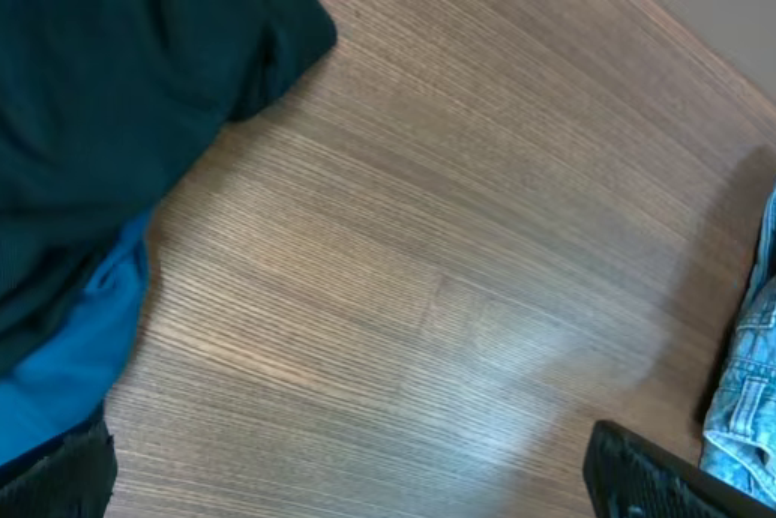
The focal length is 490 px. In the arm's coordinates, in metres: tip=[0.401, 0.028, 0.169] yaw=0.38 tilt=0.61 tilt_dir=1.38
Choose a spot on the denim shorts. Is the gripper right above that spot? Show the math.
Denim shorts: at (767, 449)
Spot straight below the gripper: (234, 346)
Offset right in the image ≈ 0.397 m
Offset up in the image ≈ -0.087 m
Image right, in the arm's axes = (cos(yaw), sin(yaw)) = (cos(0.38), sin(0.38)) = (0.929, 0.371)
Image up, in the arm's axes = (-sin(yaw), cos(yaw)) = (-0.371, 0.929)
Move = offset right × image right + offset up × image up = 0.397 × (0.929, 0.371) + (-0.087) × (-0.371, 0.929) = (0.401, 0.066) m
New position = tip + move = (0.401, 0.028) + (0.401, 0.066) = (0.802, 0.094) m
Length of the move = √(0.401² + 0.066²) = 0.406 m
Lined up (within 0.02 m)? 0.406 ≥ 0.02, so no
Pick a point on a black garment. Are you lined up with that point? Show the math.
Black garment: at (54, 102)
Spot straight below the gripper: (234, 346)
Offset right in the image ≈ -0.077 m
Offset up in the image ≈ 0.099 m
Image right, in the arm's axes = (cos(yaw), sin(yaw)) = (cos(0.38), sin(0.38)) = (0.929, 0.371)
Image up, in the arm's axes = (-sin(yaw), cos(yaw)) = (-0.371, 0.929)
Move = offset right × image right + offset up × image up = -0.077 × (0.929, 0.371) + 0.099 × (-0.371, 0.929) = (-0.108, 0.063) m
New position = tip + move = (0.401, 0.028) + (-0.108, 0.063) = (0.293, 0.091) m
Length of the move = √((-0.108)² + 0.063²) = 0.125 m
Lined up (within 0.02 m)? 0.125 ≥ 0.02, so no
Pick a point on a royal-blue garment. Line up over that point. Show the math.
Royal-blue garment: at (41, 400)
Spot straight below the gripper: (234, 346)
Offset right in the image ≈ -0.085 m
Offset up in the image ≈ -0.018 m
Image right, in the arm's axes = (cos(yaw), sin(yaw)) = (cos(0.38), sin(0.38)) = (0.929, 0.371)
Image up, in the arm's axes = (-sin(yaw), cos(yaw)) = (-0.371, 0.929)
Move = offset right × image right + offset up × image up = -0.085 × (0.929, 0.371) + (-0.018) × (-0.371, 0.929) = (-0.072, -0.048) m
New position = tip + move = (0.401, 0.028) + (-0.072, -0.048) = (0.329, -0.020) m
Length of the move = √((-0.072)² + (-0.048)²) = 0.087 m
Already lined up (within 0.02 m)? 0.087 ≥ 0.02, so no
